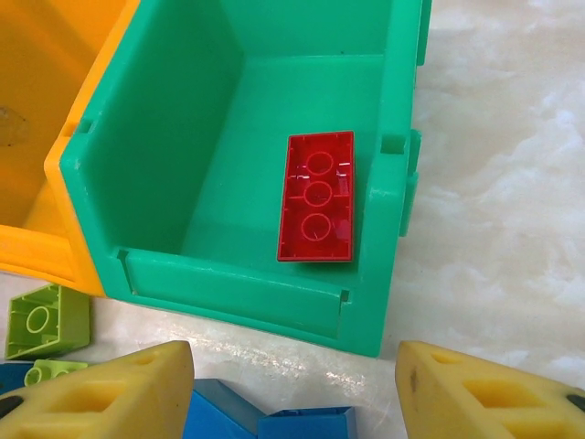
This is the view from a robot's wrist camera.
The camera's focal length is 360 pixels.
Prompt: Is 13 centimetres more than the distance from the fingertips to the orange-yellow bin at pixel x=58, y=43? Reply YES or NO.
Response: NO

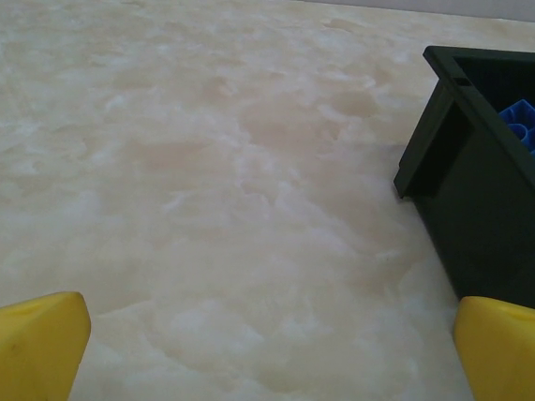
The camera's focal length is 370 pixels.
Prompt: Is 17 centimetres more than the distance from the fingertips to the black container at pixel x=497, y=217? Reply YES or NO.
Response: YES

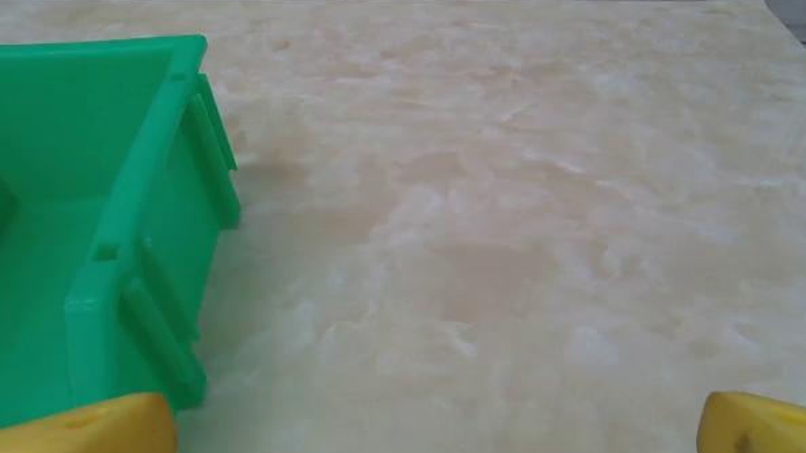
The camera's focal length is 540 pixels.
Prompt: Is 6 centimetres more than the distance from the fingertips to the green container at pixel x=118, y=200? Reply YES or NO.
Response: NO

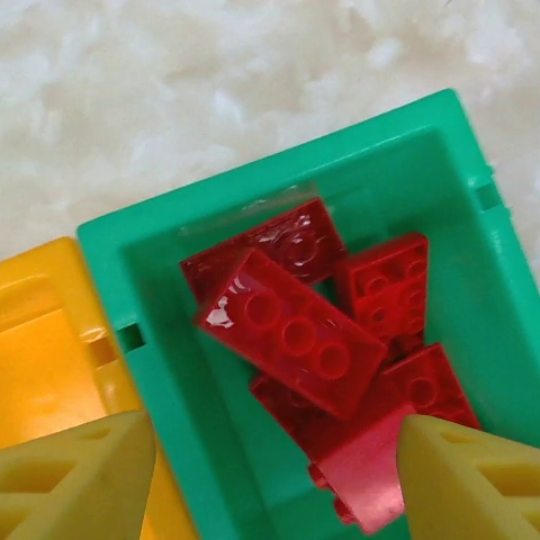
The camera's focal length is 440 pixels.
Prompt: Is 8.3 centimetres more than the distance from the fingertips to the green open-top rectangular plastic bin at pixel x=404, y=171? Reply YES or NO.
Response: NO

